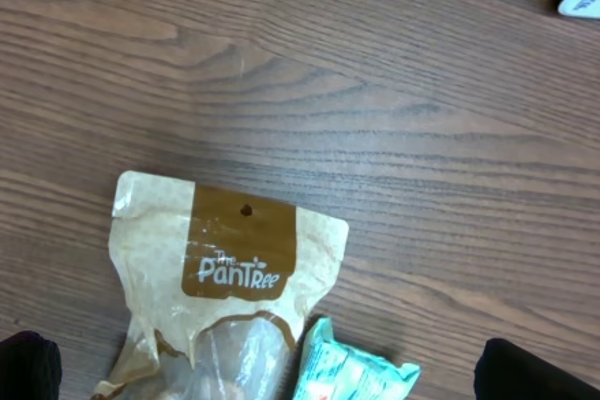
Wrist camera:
Is the gripper on the left-hand side of the brown snack pouch located at [227, 255]? True or false?
False
Is the end effector's horizontal position to the right of the mint-green snack packet located at [353, 385]? True or false?
False
Looking at the frame, which way is the mint-green snack packet located at [353, 385] from the brown snack pouch located at [227, 255], up or down?
Down
